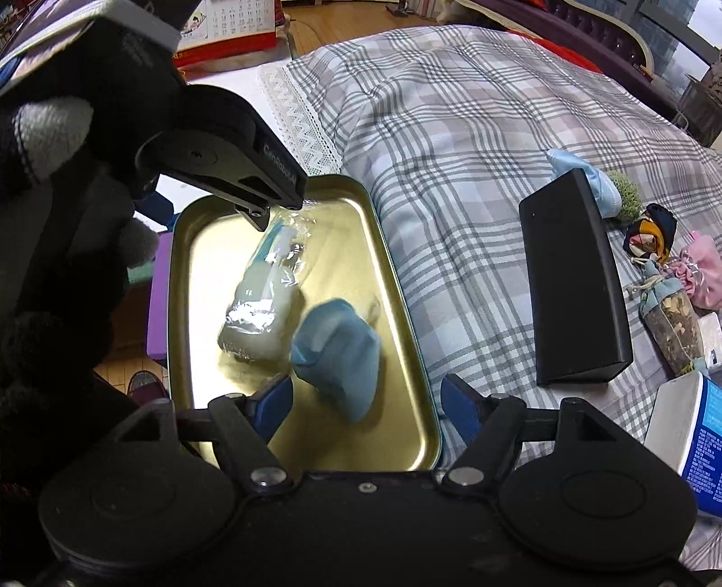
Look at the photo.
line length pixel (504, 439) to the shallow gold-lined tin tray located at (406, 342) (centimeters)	21.1
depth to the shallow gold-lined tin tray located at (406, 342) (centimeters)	28.1
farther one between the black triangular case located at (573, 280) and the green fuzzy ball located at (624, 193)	green fuzzy ball
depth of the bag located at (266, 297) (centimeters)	24.9
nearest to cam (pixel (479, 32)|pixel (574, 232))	pixel (574, 232)
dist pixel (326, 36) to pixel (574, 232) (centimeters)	181.2
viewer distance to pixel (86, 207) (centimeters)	7.8
